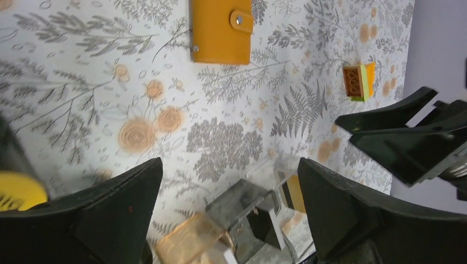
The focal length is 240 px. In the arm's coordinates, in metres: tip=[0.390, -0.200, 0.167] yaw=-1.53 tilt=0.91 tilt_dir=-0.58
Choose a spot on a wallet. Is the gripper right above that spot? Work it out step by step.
Wallet: pixel (222, 16)
Spot straight below the gripper: (152, 132)
Gap right in the image ≈ 0.081 m
Gap up in the image ≈ 0.133 m
Image right, in the arm's axes = (cos(yaw), sin(yaw)) = (cos(-1.53), sin(-1.53)) = (0.041, -0.999)
Image up, in the arm's axes = (-sin(yaw), cos(yaw)) = (0.999, 0.041)
Move = gap right × image right + gap up × image up = 0.081 × (0.041, -0.999) + 0.133 × (0.999, 0.041) = (0.136, -0.075) m
Target = tip + move = (0.390, -0.200) + (0.136, -0.075) = (0.526, -0.275) m
Length of the move = √(0.136² + (-0.075)²) = 0.155 m
Lined up (within 0.02 m)? 0.155 ≥ 0.02, so no
